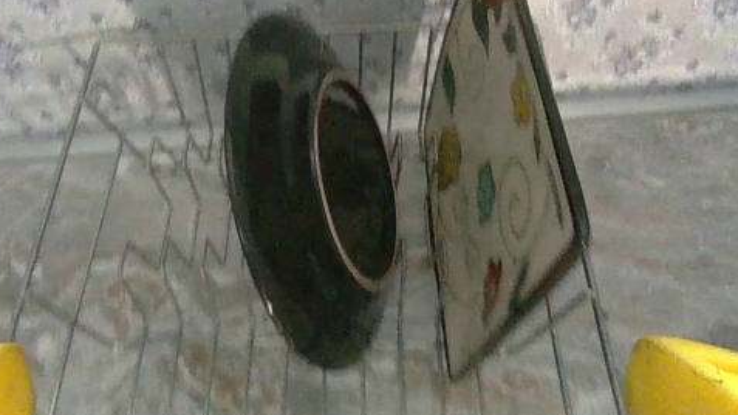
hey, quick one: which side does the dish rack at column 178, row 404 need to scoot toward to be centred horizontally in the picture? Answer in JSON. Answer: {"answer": "right"}
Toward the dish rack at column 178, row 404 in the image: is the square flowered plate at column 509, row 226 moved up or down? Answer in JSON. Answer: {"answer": "down"}
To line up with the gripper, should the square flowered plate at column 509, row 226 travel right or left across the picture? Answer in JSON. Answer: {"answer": "left"}
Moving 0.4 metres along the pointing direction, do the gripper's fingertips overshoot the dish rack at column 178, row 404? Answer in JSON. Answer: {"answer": true}
